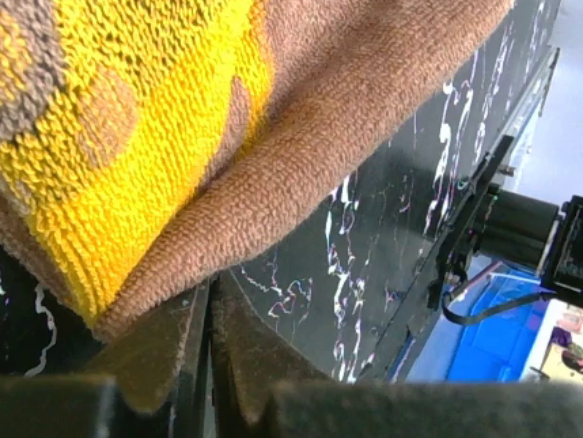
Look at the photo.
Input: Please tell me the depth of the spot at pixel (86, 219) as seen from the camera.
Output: ~3.6 in.
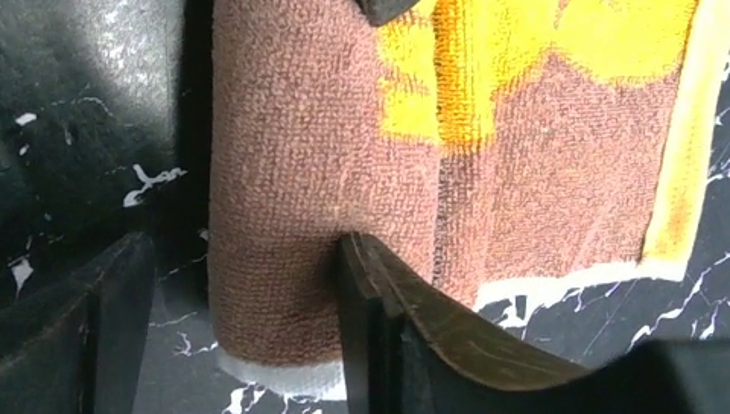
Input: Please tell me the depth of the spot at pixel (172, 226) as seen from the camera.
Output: ~6.1 in.
